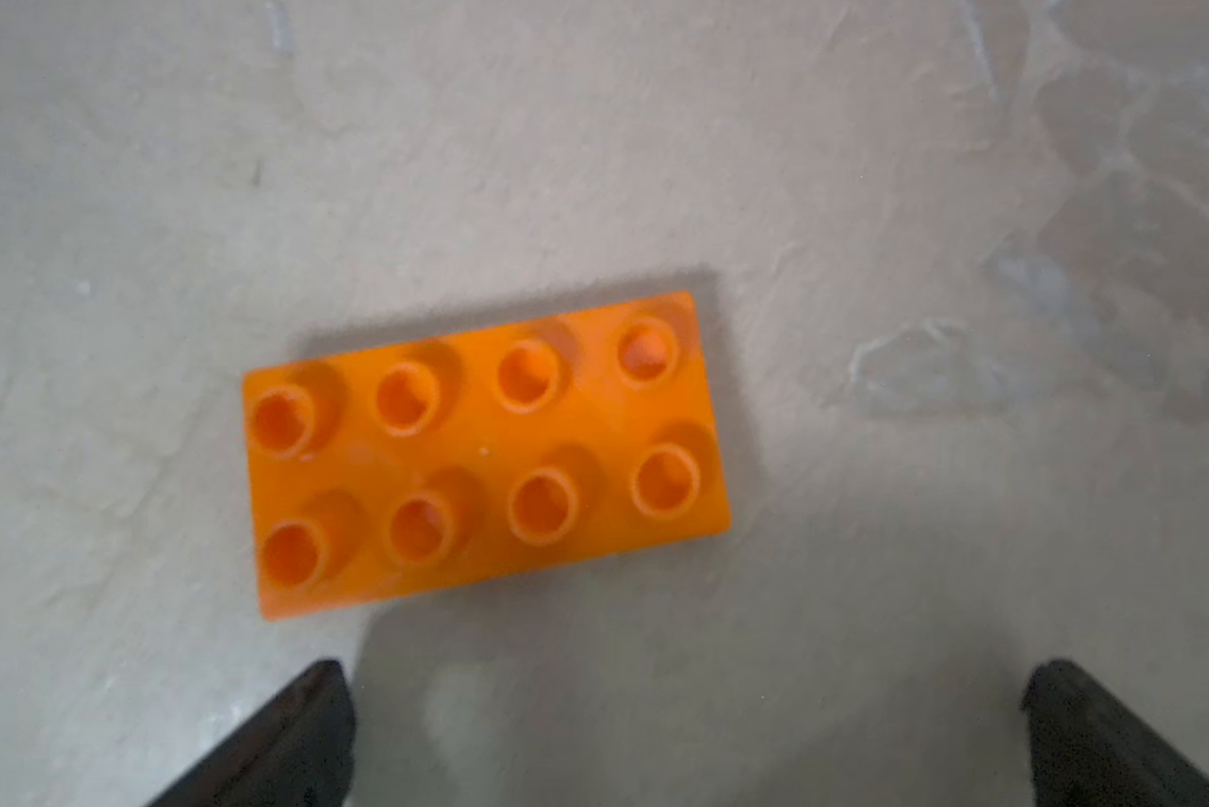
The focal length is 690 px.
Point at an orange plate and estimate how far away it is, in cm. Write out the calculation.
Pixel: (455, 459)
Opposite edges: (253, 497), (711, 412)
Size in the image = √((711 − 253)² + (497 − 412)²) = 466 px
True size ≈ 6.2 cm
Depth = focal length × true size ÷ size in the image = 690 × 6.2 ÷ 466 = 9.2 cm
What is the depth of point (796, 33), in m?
0.116
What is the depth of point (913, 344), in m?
0.109
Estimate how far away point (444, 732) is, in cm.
10.0
